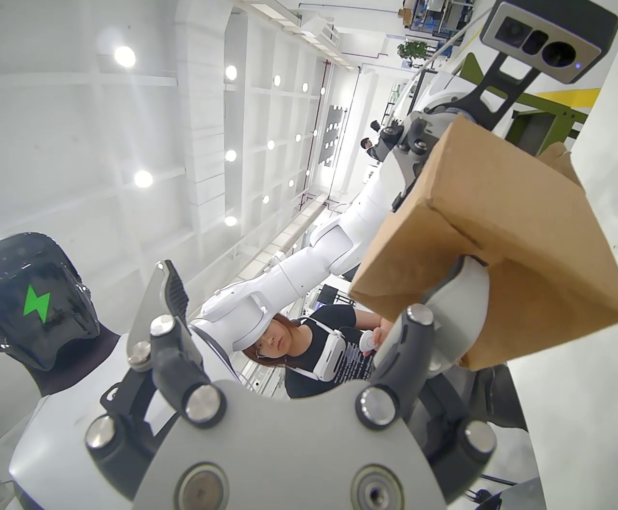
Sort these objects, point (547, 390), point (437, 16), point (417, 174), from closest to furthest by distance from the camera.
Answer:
1. point (417, 174)
2. point (547, 390)
3. point (437, 16)

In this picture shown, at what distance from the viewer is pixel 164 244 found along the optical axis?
158.51 inches

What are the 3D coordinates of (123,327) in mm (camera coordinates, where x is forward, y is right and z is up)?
(3724, -3112, -1427)

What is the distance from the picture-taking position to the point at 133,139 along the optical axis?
3184 mm

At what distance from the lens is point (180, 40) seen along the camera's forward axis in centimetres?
313.0

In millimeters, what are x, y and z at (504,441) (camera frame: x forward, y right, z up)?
(861, 835, -837)

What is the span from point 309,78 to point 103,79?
3.838 m

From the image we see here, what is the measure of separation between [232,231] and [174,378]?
5.345 metres

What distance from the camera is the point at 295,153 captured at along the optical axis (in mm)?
5648

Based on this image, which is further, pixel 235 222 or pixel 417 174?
pixel 235 222

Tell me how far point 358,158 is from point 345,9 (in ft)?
9.214

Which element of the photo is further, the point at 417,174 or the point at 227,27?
the point at 227,27

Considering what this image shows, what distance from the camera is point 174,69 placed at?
3.329 meters

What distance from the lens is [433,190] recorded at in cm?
7.5

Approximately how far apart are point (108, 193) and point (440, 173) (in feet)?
13.638

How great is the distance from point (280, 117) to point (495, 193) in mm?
5553

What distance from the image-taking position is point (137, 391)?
2.65 inches

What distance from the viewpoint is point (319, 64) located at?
4.965 m

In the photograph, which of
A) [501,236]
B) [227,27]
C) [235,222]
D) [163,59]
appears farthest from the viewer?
[235,222]

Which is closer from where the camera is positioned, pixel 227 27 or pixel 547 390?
pixel 547 390

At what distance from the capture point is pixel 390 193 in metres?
0.137

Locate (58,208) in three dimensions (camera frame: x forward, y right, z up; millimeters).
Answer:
(2594, -3054, 434)

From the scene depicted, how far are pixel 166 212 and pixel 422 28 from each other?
462.5 cm
